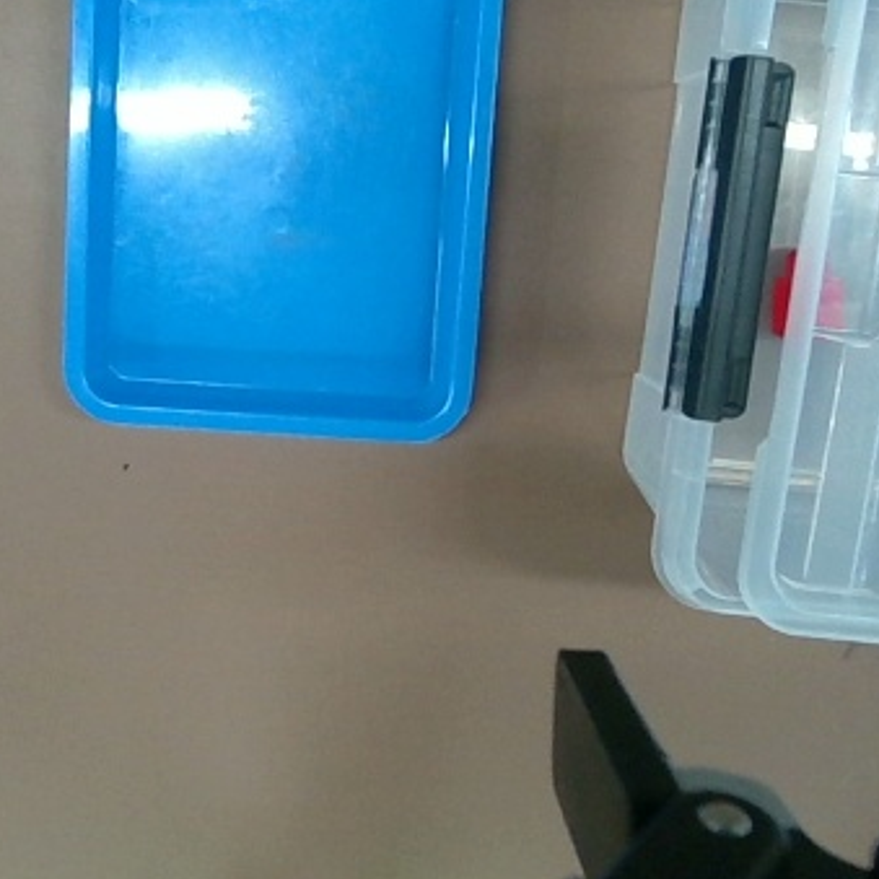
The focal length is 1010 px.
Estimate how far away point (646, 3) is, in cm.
63.8
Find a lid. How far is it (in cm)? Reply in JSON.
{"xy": [289, 58], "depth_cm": 64.6}
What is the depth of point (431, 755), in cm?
71.3
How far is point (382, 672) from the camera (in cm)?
70.5
